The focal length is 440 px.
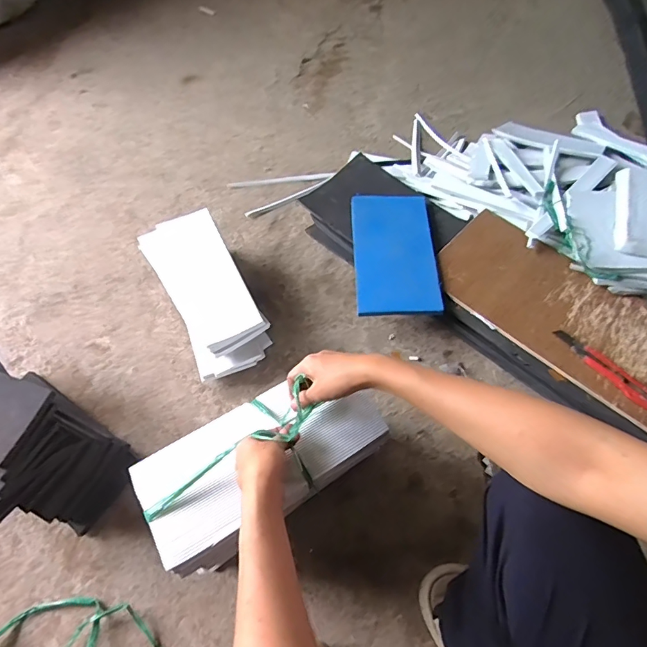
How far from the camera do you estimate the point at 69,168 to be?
1.12m

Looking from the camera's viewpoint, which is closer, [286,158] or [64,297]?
[64,297]

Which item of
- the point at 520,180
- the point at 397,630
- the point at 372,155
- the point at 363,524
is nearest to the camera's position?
the point at 397,630

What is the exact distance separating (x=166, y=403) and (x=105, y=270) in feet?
1.10

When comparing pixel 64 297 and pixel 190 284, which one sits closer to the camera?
pixel 190 284

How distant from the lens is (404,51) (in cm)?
139.5

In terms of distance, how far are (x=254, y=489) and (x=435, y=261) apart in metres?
0.57

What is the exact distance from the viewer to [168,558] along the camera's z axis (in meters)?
0.47

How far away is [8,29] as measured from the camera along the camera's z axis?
1.57 m

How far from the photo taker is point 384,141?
1.12 meters

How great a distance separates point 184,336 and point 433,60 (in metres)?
1.16

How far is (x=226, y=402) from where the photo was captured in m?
0.78

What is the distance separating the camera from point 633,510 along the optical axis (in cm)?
26.8

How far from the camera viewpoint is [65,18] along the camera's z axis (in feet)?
5.46

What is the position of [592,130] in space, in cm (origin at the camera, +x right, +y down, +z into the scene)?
(69.6, -49.9, 111.2)

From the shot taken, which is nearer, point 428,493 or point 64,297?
point 428,493

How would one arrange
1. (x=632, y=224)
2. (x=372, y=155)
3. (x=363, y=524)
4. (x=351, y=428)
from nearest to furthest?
(x=351, y=428) → (x=363, y=524) → (x=632, y=224) → (x=372, y=155)

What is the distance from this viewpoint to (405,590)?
62.5 cm

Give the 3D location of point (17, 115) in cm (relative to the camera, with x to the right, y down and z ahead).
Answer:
(-83.6, -56.8, 125.5)

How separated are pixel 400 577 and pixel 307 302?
51.2 centimetres

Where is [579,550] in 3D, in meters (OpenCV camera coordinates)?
(0.193, 0.170, 0.319)

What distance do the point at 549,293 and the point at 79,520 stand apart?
2.767 ft

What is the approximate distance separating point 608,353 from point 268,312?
2.035 ft
